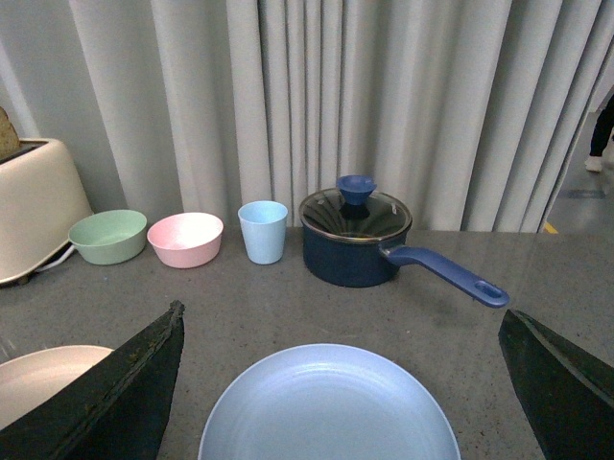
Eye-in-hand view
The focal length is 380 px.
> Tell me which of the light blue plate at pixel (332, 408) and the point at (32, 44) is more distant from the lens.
point at (32, 44)
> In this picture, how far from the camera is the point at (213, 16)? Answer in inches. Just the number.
21.7
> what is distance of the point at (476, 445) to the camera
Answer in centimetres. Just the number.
35.0
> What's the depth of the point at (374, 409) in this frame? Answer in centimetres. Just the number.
37.4
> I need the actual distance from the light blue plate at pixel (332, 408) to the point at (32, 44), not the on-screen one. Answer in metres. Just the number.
0.660
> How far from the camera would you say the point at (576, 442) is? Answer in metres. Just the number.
0.076
